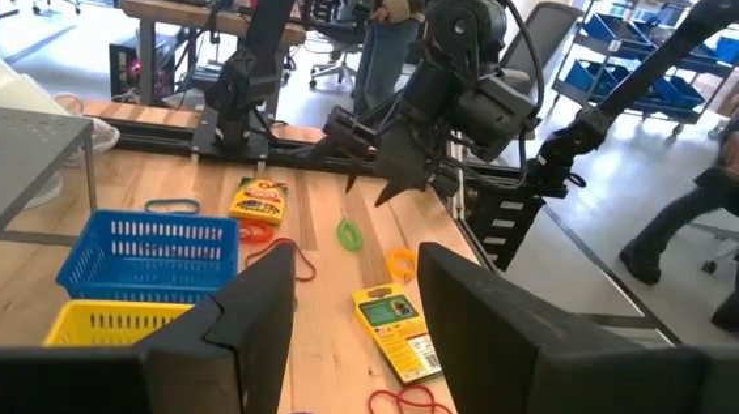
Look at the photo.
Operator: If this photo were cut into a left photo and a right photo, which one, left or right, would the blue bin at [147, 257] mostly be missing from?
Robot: right
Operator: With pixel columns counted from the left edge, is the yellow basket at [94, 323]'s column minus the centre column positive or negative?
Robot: negative
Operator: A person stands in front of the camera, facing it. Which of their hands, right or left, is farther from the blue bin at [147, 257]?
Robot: left
